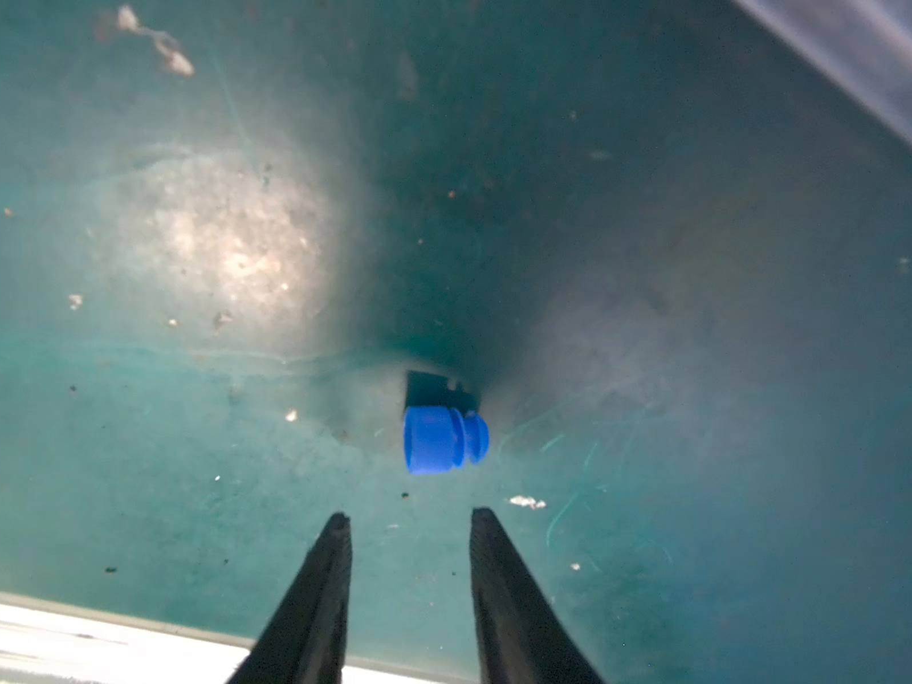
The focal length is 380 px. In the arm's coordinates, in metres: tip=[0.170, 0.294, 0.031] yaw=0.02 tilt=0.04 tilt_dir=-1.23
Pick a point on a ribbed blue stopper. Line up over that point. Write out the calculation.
Ribbed blue stopper: pixel (444, 441)
Going straight down, the gripper lands at: (403, 466)
Error right in the picture ≈ 0.009 m
Error up in the picture ≈ 0.021 m
Picture right, in the arm's axes = (cos(yaw), sin(yaw)) = (cos(0.02), sin(0.02)) = (1.000, 0.020)
Picture up, in the arm's axes = (-sin(yaw), cos(yaw)) = (-0.020, 1.000)
Move = error right × picture right + error up × picture up = 0.009 × (1.000, 0.020) + 0.021 × (-0.020, 1.000) = (0.009, 0.021) m
Goal = tip + move = (0.170, 0.294) + (0.009, 0.021) = (0.179, 0.315) m
Distance to move = √(0.009² + 0.021²) = 0.023 m
Lined up before moving (within 0.02 m)? 0.023 ≥ 0.02, so no
